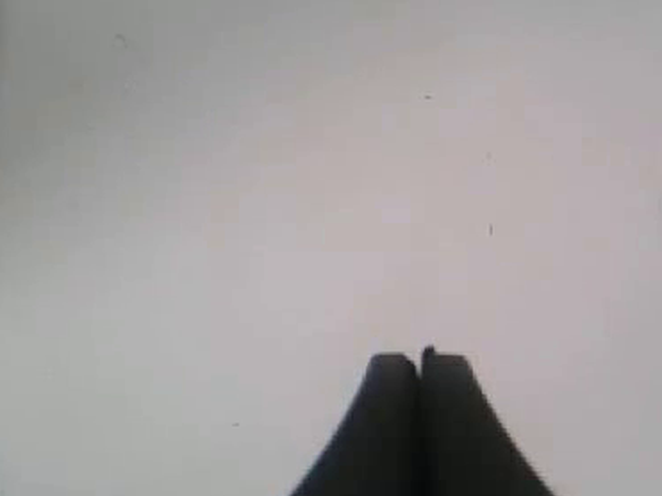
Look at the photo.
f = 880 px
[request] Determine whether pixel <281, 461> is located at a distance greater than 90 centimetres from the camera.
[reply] no
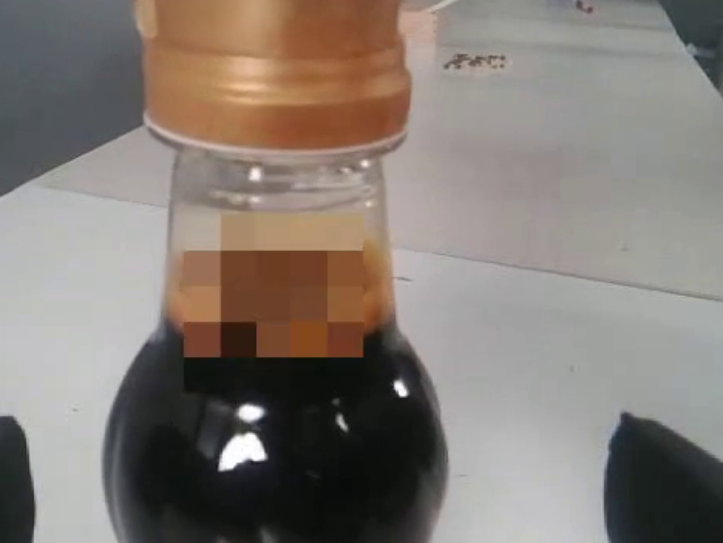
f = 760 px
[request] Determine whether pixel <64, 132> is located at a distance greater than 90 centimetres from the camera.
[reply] yes
